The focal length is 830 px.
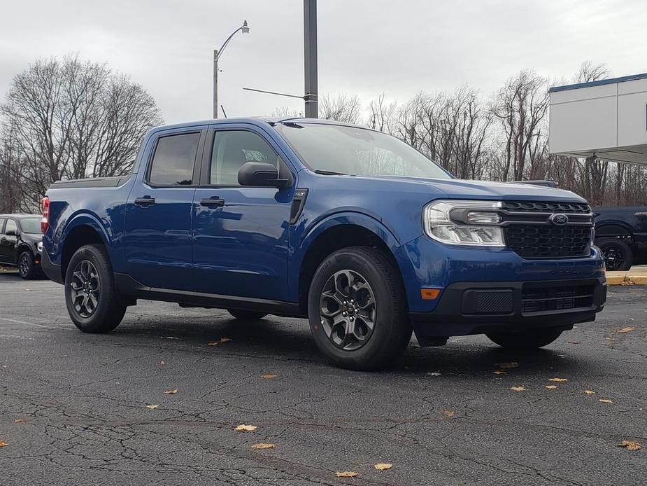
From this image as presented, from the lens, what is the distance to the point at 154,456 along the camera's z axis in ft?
12.2

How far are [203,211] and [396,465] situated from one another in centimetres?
361

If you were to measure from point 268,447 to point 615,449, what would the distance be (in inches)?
62.1

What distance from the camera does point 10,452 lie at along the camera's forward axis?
12.6ft

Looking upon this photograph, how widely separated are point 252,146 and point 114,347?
2080 mm

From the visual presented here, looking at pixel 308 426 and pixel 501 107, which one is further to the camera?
pixel 501 107

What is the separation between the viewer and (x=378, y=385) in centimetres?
522

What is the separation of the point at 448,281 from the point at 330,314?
97 centimetres

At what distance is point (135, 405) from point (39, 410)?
1.72 ft

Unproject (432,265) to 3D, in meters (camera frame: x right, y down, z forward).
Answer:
(0.69, 0.14, 5.27)

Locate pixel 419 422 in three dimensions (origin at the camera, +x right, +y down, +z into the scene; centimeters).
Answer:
(49, 92, 428)

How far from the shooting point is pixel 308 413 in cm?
451

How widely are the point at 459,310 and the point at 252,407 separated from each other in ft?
4.84

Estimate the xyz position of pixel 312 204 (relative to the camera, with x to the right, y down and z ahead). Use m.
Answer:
(-0.08, -0.27, 5.95)

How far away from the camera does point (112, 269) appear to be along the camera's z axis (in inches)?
302

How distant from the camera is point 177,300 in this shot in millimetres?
7098

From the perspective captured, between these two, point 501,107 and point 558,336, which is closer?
point 558,336

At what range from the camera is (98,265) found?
25.4 feet

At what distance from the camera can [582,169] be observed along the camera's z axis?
53.6 metres

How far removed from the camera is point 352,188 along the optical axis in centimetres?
577

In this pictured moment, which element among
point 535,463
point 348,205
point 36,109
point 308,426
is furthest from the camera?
point 36,109

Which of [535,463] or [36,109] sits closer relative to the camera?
[535,463]

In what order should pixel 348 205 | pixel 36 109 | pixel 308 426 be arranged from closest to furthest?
pixel 308 426 → pixel 348 205 → pixel 36 109
